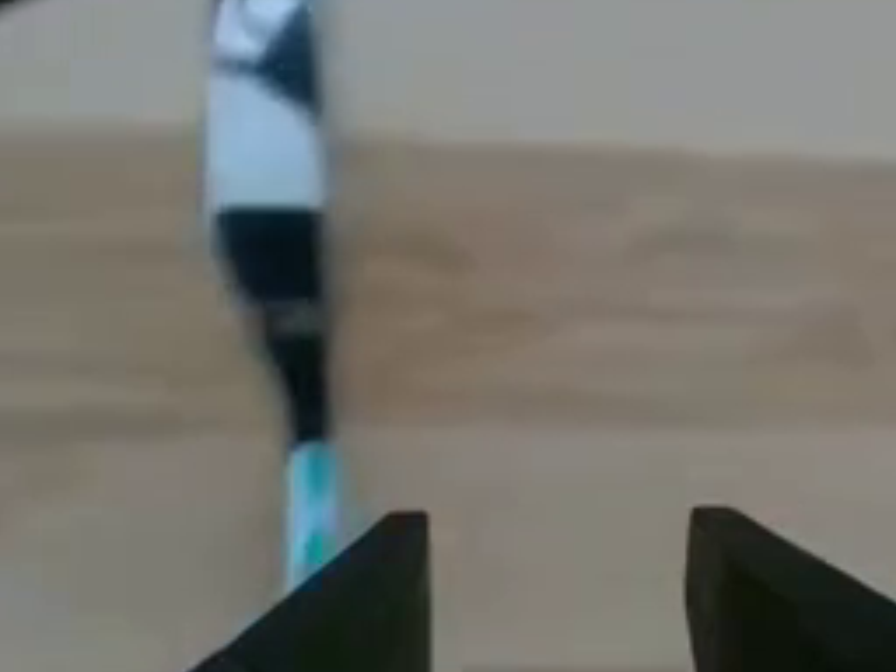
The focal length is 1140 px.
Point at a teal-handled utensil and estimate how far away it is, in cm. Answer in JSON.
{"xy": [271, 180], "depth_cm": 18.6}
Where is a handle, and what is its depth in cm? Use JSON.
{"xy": [313, 502], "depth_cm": 20.1}
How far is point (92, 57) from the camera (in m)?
0.182
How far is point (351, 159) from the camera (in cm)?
19.0
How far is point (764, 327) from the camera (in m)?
0.210
